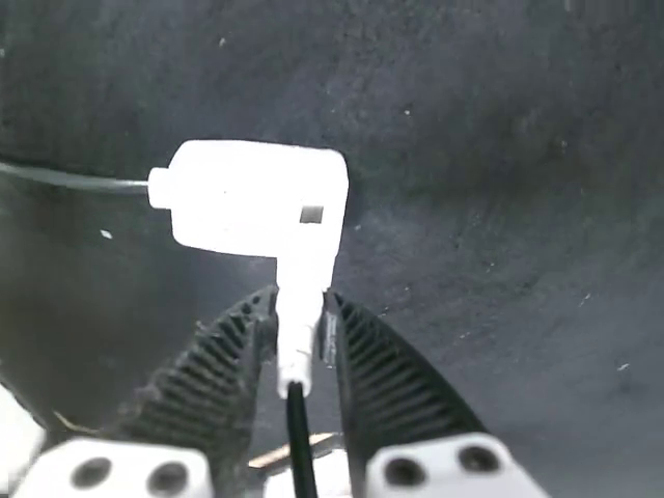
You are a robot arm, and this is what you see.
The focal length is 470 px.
measured depth of the spot at (x=592, y=360) (centimeters)	19.4
the spot at (x=646, y=196) vs the white plug at (x=299, y=327) nearer	white plug at (x=299, y=327)
lens-to-outlet socket at (x=254, y=198) distance (centimeters)	13.0
viewer distance to the spot at (x=611, y=460) (centimeters)	23.9
the spot at (x=392, y=140) range from camera (centimeters)	13.9
